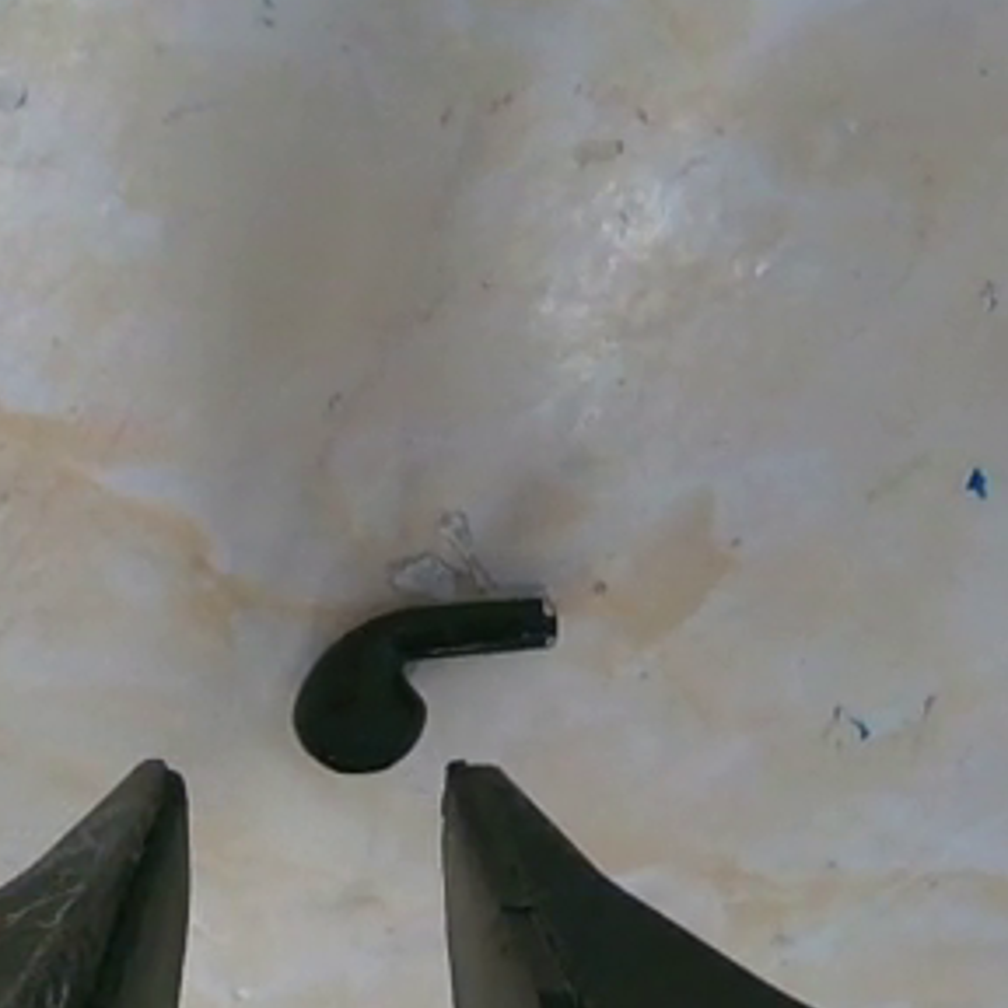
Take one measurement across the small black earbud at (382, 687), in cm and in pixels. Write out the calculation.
True size ≈ 3.2 cm
Edges: (303, 748), (510, 592)
Apparent size = √((510 - 303)² + (748 - 592)²) = 259 px
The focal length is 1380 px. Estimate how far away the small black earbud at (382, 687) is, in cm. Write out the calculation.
Distance = focal length × true size / apparent size = 1380 × 3.2 / 259 = 17.1 cm
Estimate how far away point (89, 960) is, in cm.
9.3
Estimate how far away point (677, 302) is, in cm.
14.6
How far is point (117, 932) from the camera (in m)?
0.100
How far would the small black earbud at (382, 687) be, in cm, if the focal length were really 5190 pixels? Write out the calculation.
Distance = focal length × true size / apparent size = 5190 × 3.2 / 259 = 64.1 cm
